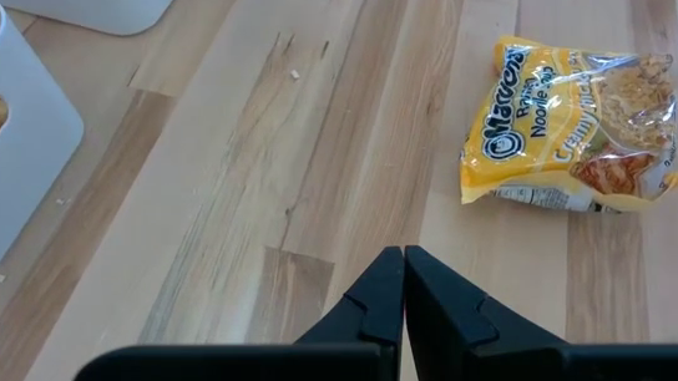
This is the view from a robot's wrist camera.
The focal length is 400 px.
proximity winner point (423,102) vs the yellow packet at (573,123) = yellow packet at (573,123)
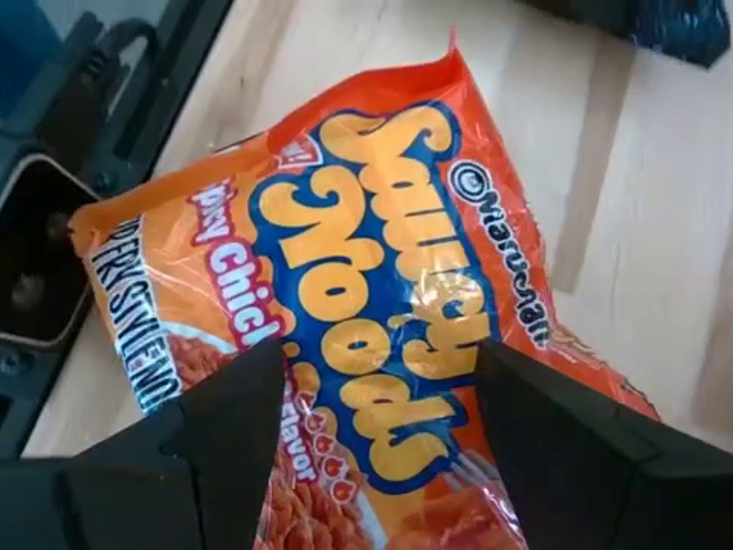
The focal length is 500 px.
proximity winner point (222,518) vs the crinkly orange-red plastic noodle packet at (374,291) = point (222,518)
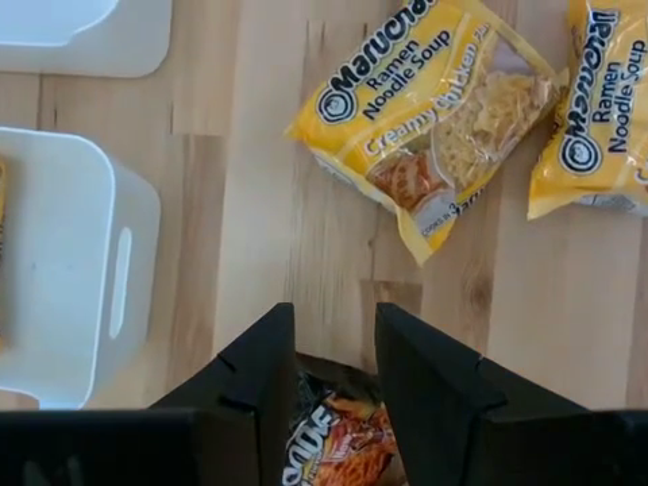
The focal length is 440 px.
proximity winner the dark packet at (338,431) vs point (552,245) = dark packet at (338,431)
